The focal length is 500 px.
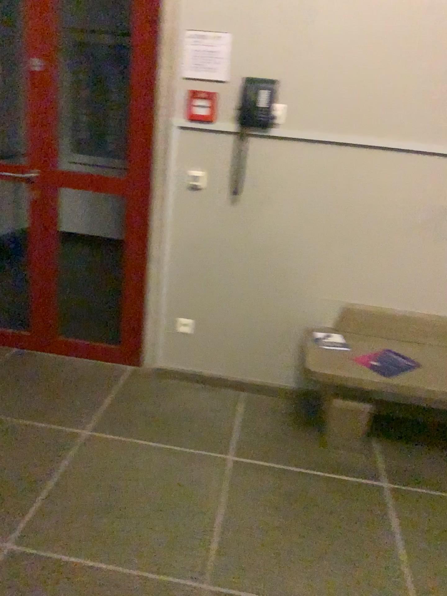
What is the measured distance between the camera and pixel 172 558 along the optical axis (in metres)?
1.70

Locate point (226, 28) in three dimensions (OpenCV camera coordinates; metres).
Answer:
(0.01, -1.21, 2.29)

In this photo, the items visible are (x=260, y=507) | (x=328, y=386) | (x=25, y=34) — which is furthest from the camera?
(x=25, y=34)

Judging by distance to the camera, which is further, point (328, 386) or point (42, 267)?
point (42, 267)

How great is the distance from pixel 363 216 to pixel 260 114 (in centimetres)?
71

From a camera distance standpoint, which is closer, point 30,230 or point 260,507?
point 260,507

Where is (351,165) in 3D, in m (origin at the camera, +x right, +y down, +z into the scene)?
(0.62, -0.61, 2.41)

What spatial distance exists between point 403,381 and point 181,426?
106cm

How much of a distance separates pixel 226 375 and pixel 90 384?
75 centimetres

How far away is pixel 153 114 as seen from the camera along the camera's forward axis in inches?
96.7

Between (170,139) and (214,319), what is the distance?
3.19 ft

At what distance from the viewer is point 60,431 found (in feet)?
7.58

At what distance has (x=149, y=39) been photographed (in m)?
2.37

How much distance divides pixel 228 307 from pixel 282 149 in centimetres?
87

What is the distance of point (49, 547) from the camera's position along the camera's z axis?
1699 millimetres

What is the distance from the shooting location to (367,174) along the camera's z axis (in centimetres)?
241

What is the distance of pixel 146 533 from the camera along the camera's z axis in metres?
1.79

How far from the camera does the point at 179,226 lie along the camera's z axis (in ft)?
8.56

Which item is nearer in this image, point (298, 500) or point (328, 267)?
point (298, 500)

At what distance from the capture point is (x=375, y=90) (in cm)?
229

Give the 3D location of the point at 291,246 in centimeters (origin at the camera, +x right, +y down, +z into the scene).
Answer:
(35, -23, 257)

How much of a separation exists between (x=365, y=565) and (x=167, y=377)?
1.46 meters

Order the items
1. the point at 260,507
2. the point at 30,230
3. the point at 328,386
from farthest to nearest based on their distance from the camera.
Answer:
the point at 30,230
the point at 328,386
the point at 260,507
